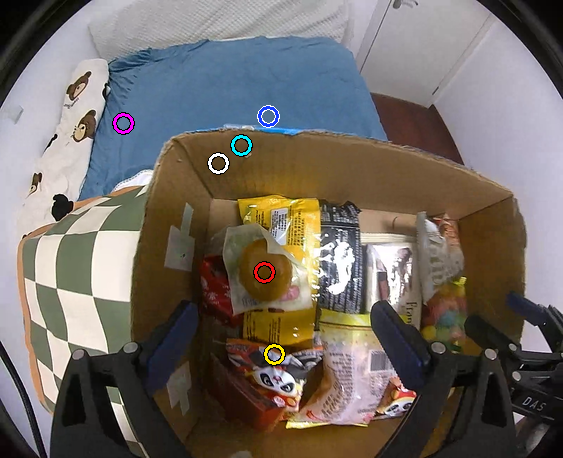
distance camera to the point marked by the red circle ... 14.3 centimetres.
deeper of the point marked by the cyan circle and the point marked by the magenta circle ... The point marked by the magenta circle.
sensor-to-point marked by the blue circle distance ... 64.9 centimetres.
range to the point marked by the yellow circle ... 14.9 centimetres.
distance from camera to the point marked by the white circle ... 13.8 centimetres.
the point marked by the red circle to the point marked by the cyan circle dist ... 8.2 centimetres.
